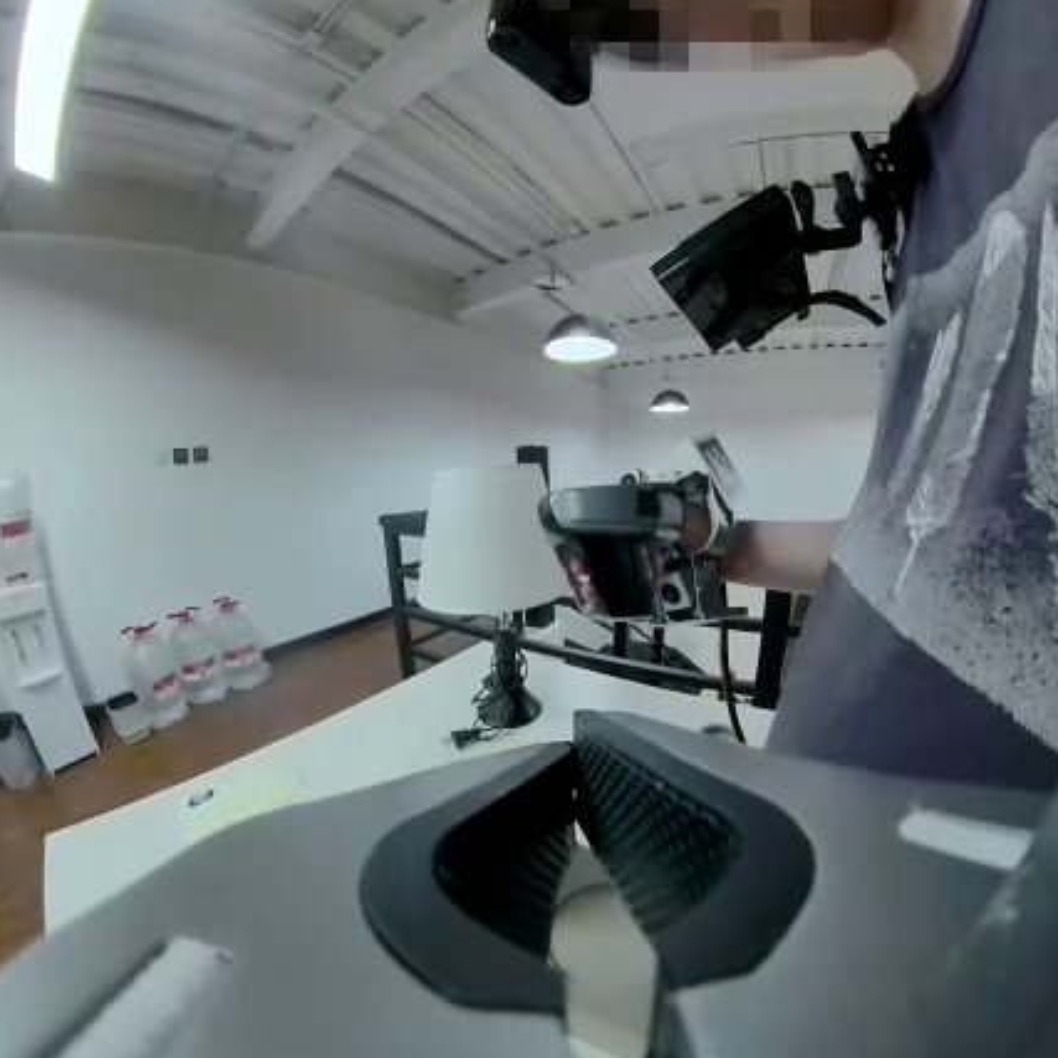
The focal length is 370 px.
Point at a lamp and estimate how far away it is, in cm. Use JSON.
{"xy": [491, 563], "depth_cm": 42.5}
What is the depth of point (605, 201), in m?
2.015
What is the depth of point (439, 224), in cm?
218.8
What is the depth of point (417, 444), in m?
3.028
